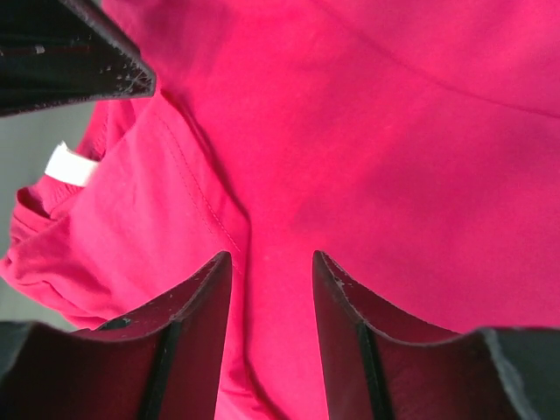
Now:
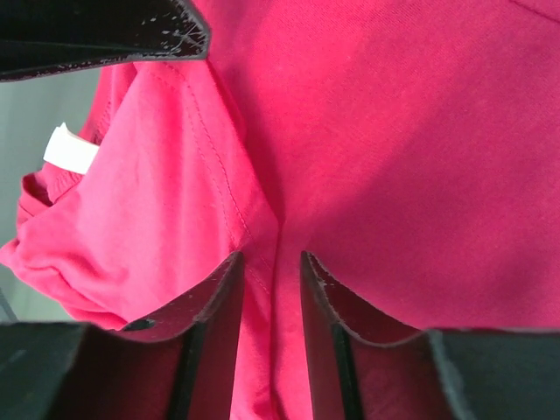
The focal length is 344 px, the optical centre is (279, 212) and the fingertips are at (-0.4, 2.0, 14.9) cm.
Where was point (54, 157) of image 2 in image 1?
[53, 172]
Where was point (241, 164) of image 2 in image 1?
[210, 180]
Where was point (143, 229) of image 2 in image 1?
[139, 244]
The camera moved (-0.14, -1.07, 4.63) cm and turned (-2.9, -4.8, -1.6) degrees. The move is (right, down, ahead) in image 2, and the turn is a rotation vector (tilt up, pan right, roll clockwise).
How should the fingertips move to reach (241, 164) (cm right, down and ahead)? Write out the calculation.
Match in image 1: (210, 180)
Lens distortion: small
Corrected for the turn = (210, 180) rotated by (2.9, 4.8, 1.6) degrees = (240, 161)
Shift in y = 161 − 164 = -3 px, too small to triangulate
Depth by eye ≈ 14.6 cm
Right of the camera = (x − centre x) × depth / focal length = (241 − 279) × 14.6 / 344 = -1.6 cm
Down from the camera = (y − centre y) × depth / focal length = (164 − 212) × 14.6 / 344 = -2.0 cm
From the fingertips = (right, down, depth) − fingertips = (-1.6, -2.0, 14.6) − (-0.4, 2.0, 14.9) = (-1.2, -4.0, -0.3) cm
Would the fingertips close on that exact spot? no
